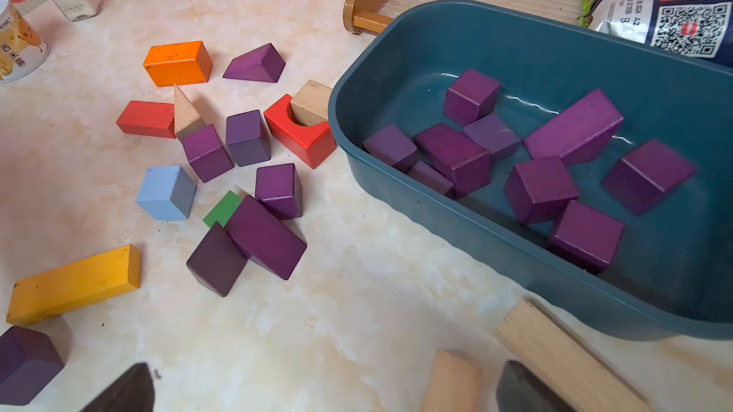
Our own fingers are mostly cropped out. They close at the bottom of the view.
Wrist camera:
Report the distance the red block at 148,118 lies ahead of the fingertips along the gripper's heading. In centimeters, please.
About 26.6 centimeters

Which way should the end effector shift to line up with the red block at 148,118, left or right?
Left

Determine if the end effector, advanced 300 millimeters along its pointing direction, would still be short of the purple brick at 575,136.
No

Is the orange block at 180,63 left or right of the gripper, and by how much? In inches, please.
5.8 inches left

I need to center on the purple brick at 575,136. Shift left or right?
Right

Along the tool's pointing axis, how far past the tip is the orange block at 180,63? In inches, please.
About 12.2 inches

